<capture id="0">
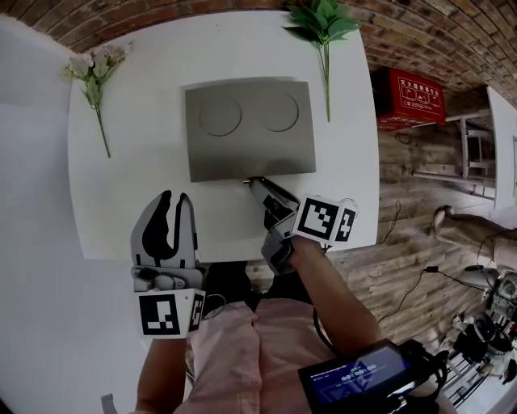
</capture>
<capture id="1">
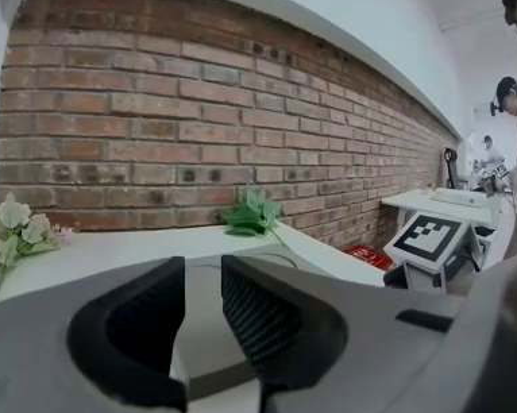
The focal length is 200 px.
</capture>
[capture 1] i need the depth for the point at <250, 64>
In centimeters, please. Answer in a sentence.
In camera coordinates, the point at <250, 64> has a depth of 53.6 cm.

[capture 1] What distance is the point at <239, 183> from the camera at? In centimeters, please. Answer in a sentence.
The point at <239, 183> sits 60.9 cm from the camera.

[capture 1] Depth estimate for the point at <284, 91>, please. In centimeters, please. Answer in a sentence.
The camera sees the point at <284, 91> at a depth of 63.2 cm.

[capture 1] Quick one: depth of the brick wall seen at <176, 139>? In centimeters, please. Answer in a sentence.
The brick wall seen at <176, 139> sits 46.8 cm from the camera.

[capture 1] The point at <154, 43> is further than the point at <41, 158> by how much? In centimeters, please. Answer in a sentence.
From the camera, the point at <154, 43> is more distant than the point at <41, 158> by 7.6 cm.

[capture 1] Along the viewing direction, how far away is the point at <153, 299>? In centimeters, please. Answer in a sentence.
The distance from the camera to the point at <153, 299> is 7.1 cm.

